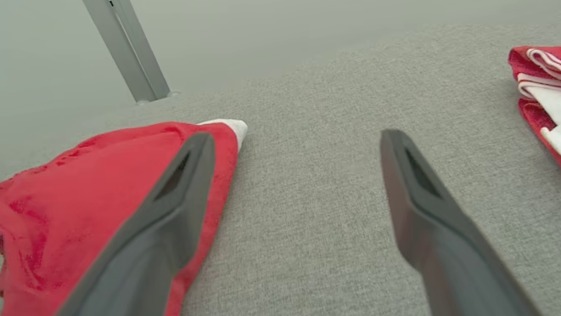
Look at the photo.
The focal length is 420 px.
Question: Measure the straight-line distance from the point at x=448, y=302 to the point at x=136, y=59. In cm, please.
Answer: 77.7 centimeters.

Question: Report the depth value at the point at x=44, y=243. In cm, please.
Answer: 21.0 centimeters.

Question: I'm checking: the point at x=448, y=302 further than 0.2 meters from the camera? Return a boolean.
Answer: False

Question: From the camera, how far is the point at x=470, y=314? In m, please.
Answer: 0.067 meters.

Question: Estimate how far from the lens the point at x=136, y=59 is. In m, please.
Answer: 0.761 meters.

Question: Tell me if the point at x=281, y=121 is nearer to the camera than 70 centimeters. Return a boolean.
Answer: True

